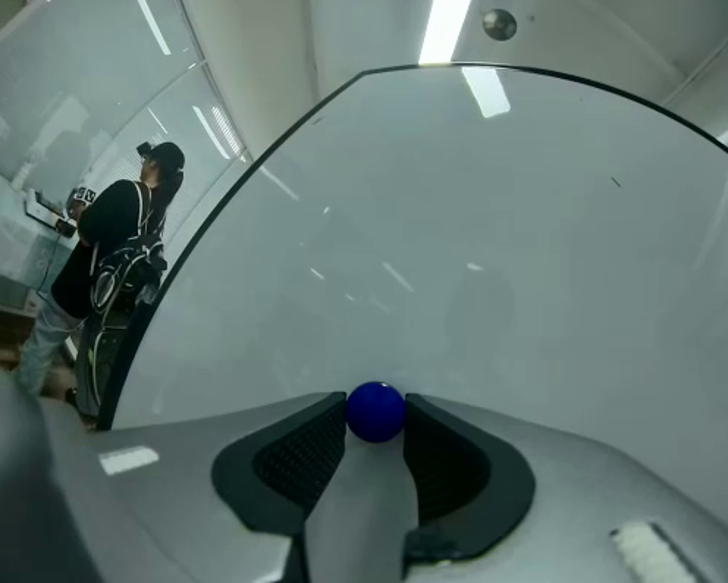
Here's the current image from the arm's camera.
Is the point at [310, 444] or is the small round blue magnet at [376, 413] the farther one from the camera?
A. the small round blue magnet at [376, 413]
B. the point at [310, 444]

A. the small round blue magnet at [376, 413]

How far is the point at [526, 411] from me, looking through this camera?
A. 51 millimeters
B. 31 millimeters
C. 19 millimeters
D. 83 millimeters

D. 83 millimeters

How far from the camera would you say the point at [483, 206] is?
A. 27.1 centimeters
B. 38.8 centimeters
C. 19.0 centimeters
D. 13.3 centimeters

D. 13.3 centimeters

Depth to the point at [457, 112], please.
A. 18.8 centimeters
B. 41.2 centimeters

A. 18.8 centimeters

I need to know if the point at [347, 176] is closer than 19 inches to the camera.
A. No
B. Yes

B. Yes

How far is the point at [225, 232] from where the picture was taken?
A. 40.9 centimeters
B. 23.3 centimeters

B. 23.3 centimeters

